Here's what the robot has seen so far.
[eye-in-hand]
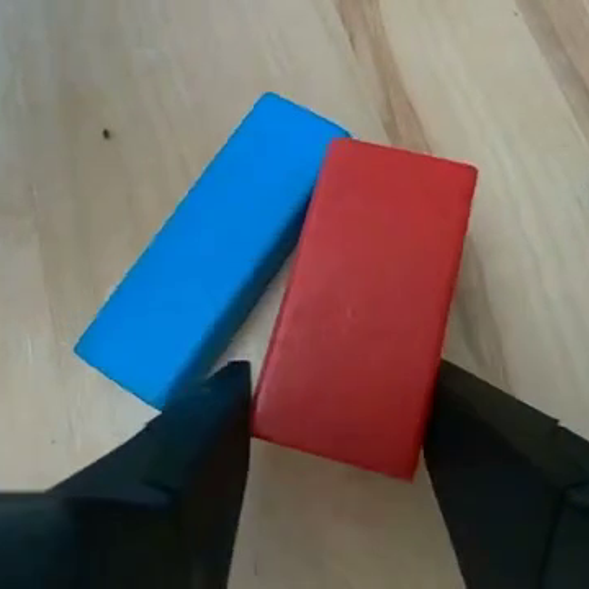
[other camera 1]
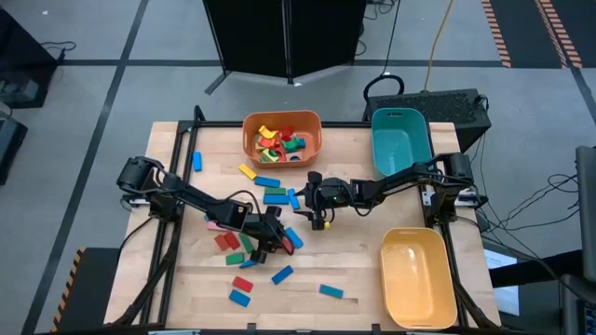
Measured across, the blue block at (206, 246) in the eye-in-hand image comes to 3 cm.
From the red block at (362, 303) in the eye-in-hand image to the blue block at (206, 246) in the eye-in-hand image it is 4 cm.
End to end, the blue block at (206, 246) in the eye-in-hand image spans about 7 cm.
